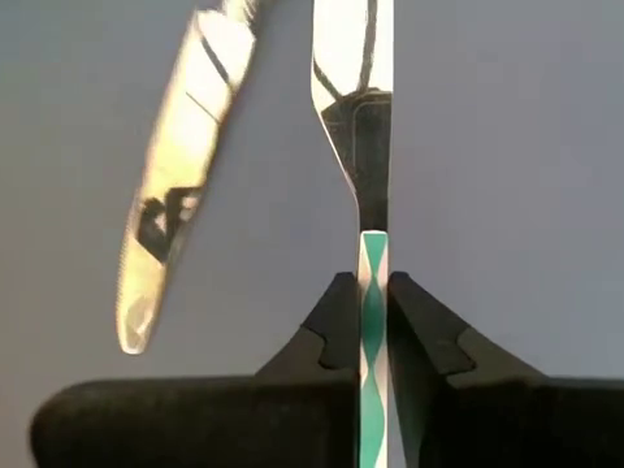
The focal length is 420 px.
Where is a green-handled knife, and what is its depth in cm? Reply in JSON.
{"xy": [220, 40], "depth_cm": 14.0}
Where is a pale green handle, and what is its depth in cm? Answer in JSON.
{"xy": [373, 271], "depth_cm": 10.1}
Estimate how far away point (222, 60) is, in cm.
14.1
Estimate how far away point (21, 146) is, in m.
0.14
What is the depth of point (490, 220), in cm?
16.2
